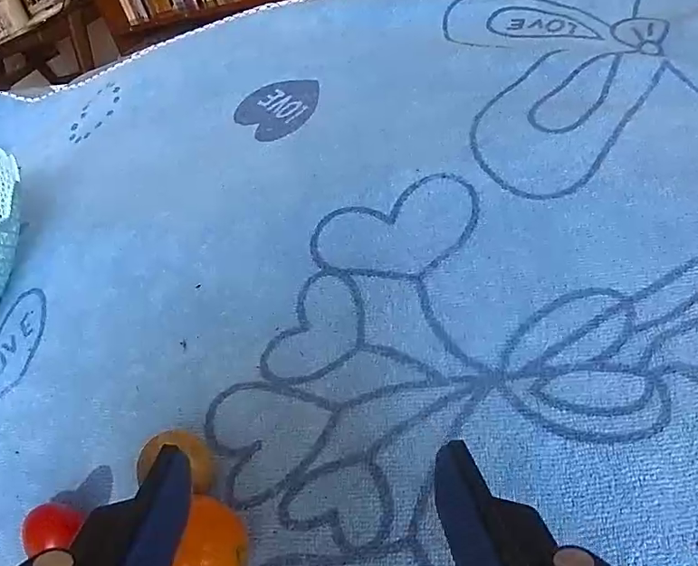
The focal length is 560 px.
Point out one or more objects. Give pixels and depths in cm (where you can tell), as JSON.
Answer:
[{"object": "blue towel", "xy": [590, 185], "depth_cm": 23.1}, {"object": "small brownish fruit", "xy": [200, 462]}, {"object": "orange", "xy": [204, 554], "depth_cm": 13.6}]

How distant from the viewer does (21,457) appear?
0.209m

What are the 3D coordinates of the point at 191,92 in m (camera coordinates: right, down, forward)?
(-0.125, -0.156, 0.422)

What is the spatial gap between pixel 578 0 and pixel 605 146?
0.645 ft

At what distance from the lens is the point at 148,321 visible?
24.8 centimetres

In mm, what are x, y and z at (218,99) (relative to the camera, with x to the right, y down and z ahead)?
(-97, -141, 401)

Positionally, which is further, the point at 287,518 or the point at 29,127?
the point at 29,127

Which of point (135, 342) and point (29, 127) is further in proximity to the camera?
point (29, 127)

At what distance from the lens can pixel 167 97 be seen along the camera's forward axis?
0.430 meters

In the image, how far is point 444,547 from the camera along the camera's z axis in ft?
0.475

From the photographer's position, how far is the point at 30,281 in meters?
0.299

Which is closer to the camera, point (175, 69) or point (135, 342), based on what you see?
point (135, 342)

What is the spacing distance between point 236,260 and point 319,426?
10.4 cm

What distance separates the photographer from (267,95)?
383mm

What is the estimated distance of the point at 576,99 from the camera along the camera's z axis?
27.7 cm

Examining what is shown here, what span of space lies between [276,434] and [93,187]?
0.864 ft

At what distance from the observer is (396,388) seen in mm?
188

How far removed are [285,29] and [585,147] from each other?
0.291 metres
